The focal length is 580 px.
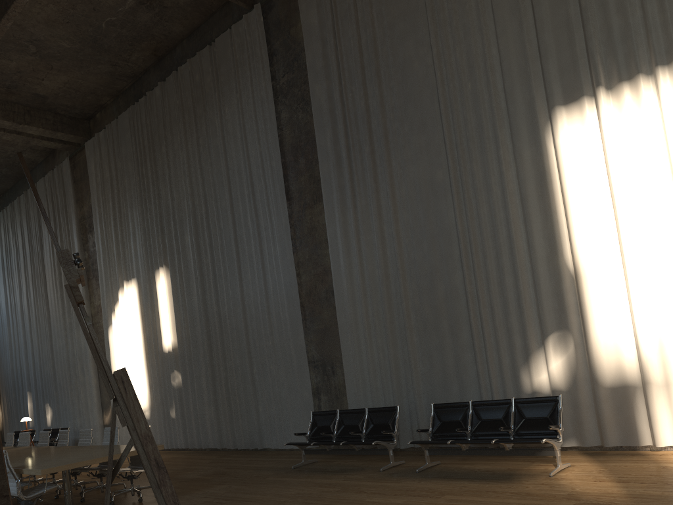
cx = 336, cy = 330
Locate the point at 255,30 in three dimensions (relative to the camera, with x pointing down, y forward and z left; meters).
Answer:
(-5.87, 11.31, 1.58)

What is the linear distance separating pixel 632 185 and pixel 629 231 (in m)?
0.55

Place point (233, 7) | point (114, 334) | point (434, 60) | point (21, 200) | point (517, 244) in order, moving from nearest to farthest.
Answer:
1. point (517, 244)
2. point (434, 60)
3. point (233, 7)
4. point (114, 334)
5. point (21, 200)

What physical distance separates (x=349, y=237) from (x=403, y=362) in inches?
93.7

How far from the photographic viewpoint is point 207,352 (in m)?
12.6

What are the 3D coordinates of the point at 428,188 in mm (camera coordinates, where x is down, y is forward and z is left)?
(-2165, 8793, -1406)

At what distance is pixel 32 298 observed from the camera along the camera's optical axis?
19.2m

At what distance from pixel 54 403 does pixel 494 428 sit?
15.6 metres

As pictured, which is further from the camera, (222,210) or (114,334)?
(114,334)

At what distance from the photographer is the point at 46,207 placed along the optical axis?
1821 centimetres

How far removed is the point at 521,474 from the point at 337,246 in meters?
5.09

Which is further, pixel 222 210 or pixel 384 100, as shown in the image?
pixel 222 210

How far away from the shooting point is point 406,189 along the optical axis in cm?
907

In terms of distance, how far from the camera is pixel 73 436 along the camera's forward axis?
17550 mm

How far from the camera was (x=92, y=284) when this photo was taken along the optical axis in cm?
1668

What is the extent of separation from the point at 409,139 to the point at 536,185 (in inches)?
89.2

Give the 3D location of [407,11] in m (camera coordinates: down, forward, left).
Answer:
(-4.93, 8.93, -1.10)

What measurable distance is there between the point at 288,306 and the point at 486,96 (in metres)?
4.99

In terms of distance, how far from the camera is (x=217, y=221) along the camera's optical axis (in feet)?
40.4

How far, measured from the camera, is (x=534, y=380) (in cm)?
774

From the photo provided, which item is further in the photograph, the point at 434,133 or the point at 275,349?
the point at 275,349

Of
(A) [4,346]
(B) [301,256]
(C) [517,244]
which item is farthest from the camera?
(A) [4,346]

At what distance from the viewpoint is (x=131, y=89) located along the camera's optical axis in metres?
14.8
